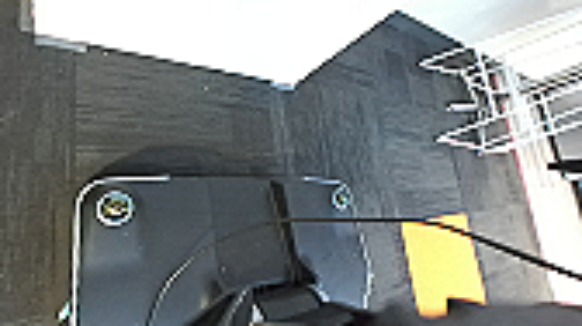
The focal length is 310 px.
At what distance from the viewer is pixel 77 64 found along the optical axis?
77.9cm

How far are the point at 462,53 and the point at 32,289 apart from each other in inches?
106.38

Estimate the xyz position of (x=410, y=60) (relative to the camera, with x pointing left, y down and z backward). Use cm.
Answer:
(-75.3, -67.7, -188.7)

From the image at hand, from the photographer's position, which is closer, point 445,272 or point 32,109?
point 32,109

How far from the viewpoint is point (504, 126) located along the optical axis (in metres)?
2.28

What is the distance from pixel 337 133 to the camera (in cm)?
132.5

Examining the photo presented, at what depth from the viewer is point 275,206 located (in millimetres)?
766

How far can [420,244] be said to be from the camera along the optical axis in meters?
1.45

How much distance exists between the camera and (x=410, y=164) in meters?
1.61

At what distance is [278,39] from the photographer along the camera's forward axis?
938mm

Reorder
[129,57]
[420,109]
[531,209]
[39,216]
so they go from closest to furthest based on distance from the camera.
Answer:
[39,216] < [129,57] < [420,109] < [531,209]

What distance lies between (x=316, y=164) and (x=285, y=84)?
0.33 metres

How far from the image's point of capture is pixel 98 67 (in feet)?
2.65

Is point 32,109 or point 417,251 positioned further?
point 417,251

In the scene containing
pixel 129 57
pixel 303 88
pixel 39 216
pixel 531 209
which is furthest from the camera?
pixel 531 209

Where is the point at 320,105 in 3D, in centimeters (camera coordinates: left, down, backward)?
(-14.0, -27.6, -130.0)

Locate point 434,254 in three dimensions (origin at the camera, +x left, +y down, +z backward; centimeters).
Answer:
(-71.0, 40.0, -148.8)

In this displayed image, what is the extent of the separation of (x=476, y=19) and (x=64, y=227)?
2212 mm

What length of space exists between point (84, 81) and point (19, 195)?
31.3 centimetres

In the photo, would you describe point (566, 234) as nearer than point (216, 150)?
No

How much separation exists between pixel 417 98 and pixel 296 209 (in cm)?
140.4

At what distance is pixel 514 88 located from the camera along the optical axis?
196.5cm

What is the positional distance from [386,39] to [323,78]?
0.67 m
